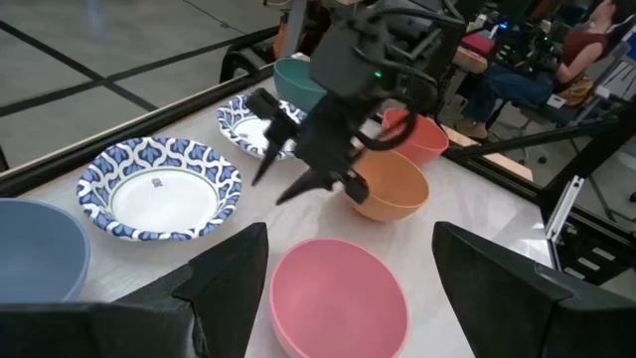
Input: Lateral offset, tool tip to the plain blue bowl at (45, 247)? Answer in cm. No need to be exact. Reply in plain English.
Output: The side-to-side move that centers the gripper on the plain blue bowl at (45, 247) is 28 cm to the left.
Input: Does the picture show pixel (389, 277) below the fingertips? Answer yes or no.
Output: Yes.
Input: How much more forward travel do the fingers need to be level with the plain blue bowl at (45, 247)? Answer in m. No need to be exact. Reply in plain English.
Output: The forward offset of the plain blue bowl at (45, 247) from the gripper's fingertips along the gripper's pointing direction is 0.17 m.
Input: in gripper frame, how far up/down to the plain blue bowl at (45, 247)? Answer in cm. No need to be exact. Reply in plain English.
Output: The gripper's vertical error to the plain blue bowl at (45, 247), expressed in its own frame, is 11 cm down.
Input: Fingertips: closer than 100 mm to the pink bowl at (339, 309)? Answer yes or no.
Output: No.
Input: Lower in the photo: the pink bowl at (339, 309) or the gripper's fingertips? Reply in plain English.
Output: In the photo, the pink bowl at (339, 309) appears lower than the gripper's fingertips.
